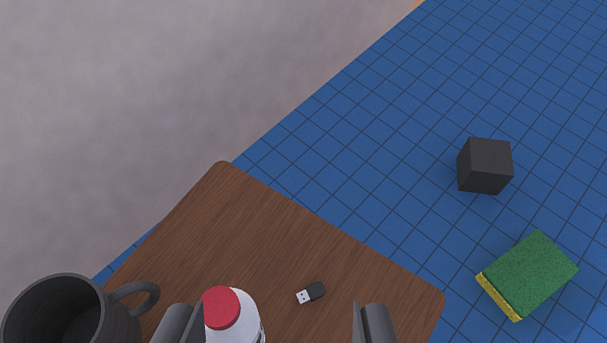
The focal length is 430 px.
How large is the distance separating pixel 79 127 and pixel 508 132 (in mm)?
641

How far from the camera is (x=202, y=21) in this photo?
0.747 meters

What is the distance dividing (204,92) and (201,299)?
24.23 inches

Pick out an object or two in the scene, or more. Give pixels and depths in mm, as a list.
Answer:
- bottle [232,325]: 324 mm
- sponge [527,275]: 458 mm
- mug [72,321]: 446 mm
- cube [484,165]: 500 mm
- plug [311,293]: 462 mm

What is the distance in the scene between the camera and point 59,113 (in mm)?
644

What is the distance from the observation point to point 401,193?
0.535 meters

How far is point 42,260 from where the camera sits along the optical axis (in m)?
0.810

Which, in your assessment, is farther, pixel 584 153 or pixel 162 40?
pixel 162 40

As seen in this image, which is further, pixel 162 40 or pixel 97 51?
pixel 162 40

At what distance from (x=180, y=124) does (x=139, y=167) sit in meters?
0.116

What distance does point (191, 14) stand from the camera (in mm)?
719

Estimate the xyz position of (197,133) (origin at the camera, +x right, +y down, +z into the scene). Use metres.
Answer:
(-0.227, -0.082, 0.936)

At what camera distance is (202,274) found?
0.478m

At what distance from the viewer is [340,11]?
1.086 m

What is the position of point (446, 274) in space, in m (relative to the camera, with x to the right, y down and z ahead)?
(0.161, 0.117, 0.483)

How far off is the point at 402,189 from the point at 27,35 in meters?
0.499

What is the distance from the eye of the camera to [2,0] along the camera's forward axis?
0.495 m
